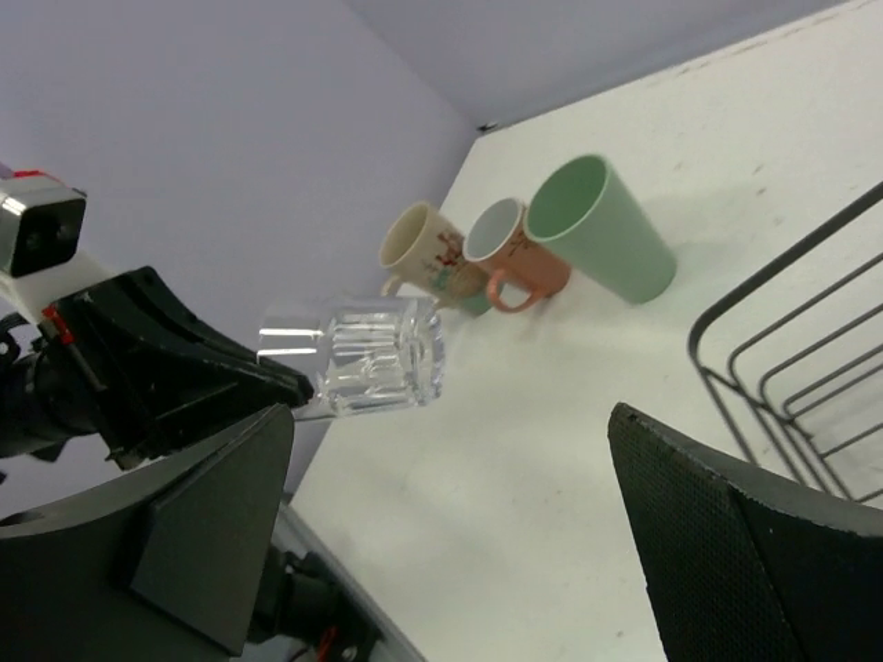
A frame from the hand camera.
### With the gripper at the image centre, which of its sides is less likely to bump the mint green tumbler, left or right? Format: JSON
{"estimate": "left"}

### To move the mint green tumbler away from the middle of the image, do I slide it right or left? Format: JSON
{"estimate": "right"}

